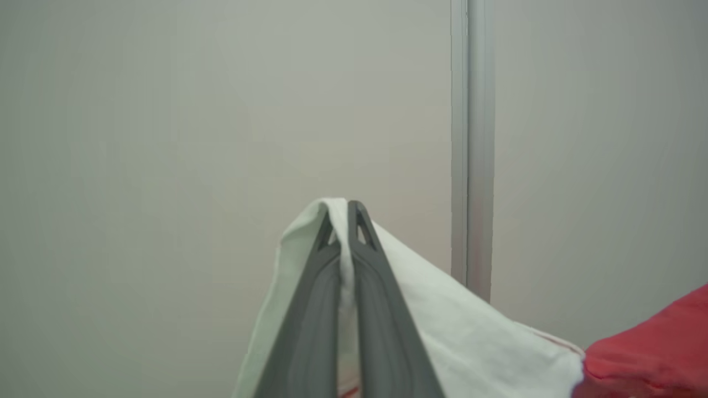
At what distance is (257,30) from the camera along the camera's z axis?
1.137 feet

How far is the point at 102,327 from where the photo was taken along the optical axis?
32.4cm

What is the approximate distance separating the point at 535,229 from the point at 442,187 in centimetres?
17.2

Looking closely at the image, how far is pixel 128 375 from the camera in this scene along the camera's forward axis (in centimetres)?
33.4

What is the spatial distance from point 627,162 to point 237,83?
2.138ft

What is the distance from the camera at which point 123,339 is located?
330 millimetres

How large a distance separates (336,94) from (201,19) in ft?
0.63

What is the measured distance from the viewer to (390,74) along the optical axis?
1.252ft

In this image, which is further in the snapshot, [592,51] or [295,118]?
[592,51]

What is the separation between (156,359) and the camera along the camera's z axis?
339 mm

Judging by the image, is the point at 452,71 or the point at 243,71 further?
the point at 452,71

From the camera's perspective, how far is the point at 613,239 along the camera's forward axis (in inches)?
17.83

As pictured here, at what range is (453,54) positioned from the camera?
1.366 feet

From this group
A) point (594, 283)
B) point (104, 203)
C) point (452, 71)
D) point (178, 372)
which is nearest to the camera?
point (104, 203)

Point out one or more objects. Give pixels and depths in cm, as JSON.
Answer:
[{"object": "vertical metal post", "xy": [472, 149], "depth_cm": 41.8}]

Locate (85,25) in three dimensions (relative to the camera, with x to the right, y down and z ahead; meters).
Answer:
(-0.317, -0.200, 0.298)

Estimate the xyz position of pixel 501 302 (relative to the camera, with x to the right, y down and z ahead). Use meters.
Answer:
(0.238, 0.175, 0.424)

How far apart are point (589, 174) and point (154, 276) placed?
670 millimetres
